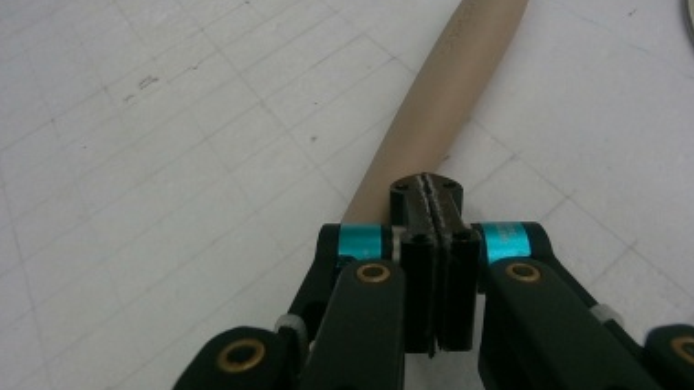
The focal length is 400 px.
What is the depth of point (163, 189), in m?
0.134
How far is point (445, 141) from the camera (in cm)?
10.0
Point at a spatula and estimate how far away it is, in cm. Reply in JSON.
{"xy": [442, 105], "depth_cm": 9.8}
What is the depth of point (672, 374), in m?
0.049
